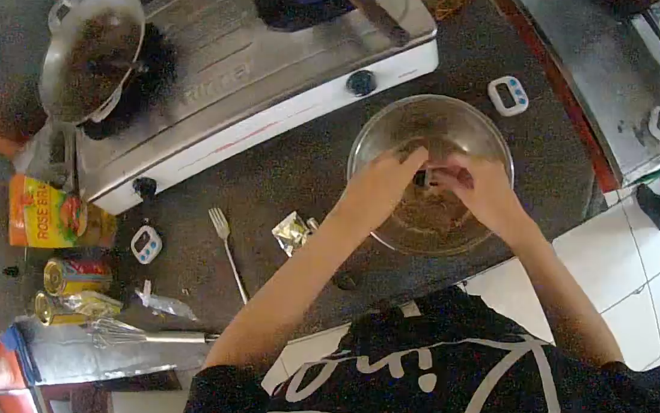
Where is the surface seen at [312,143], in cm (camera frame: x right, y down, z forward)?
(-3.0, -10.9, 63.6)

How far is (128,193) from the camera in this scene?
24.46 inches

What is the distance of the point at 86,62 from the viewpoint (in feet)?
1.779

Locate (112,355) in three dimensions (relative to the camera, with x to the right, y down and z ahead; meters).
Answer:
(-0.495, 0.345, 0.680)

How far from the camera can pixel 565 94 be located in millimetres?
543

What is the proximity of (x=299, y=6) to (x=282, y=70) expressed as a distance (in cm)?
11.8

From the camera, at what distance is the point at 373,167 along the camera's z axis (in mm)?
440

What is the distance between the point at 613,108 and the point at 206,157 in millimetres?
746

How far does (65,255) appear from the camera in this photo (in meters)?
0.587

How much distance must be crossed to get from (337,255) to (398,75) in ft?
1.008

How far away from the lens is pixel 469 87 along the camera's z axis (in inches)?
22.46

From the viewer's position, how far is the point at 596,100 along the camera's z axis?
1.726 feet

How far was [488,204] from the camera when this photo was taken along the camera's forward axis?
41.8 cm

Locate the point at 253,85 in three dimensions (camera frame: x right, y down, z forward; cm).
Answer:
(-12.5, -19.2, 56.3)

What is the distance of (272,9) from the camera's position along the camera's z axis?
1.828ft

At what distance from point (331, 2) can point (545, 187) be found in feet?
1.548
